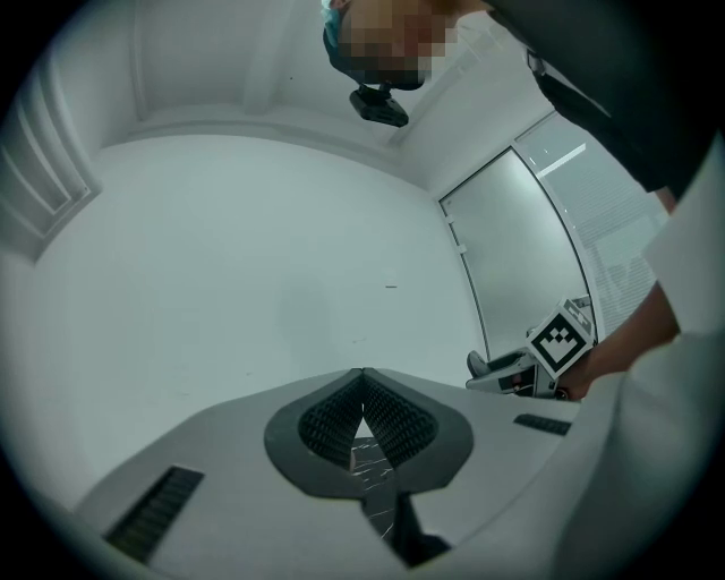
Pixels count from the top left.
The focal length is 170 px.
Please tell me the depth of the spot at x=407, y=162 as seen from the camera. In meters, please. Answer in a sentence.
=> The estimated depth of the spot at x=407, y=162 from the camera is 1.851 meters.
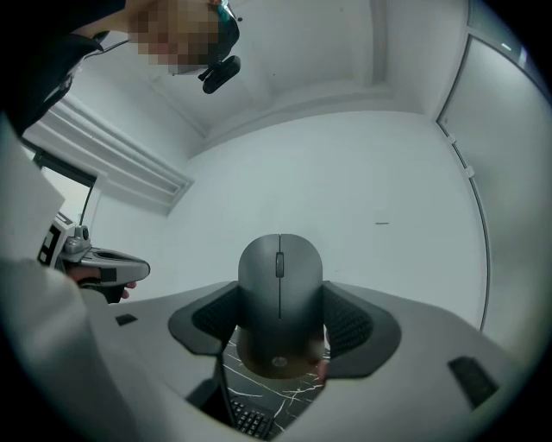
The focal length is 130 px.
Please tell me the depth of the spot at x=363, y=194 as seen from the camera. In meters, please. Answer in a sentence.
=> The estimated depth of the spot at x=363, y=194 from the camera is 0.721 meters.
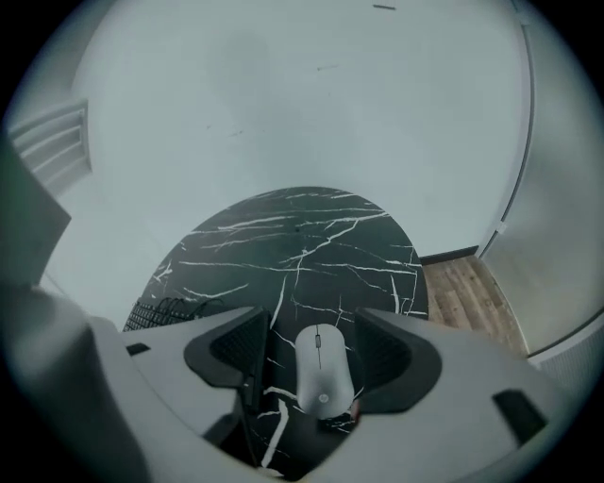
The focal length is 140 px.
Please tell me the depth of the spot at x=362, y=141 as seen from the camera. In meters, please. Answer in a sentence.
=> The estimated depth of the spot at x=362, y=141 from the camera is 0.452 meters.
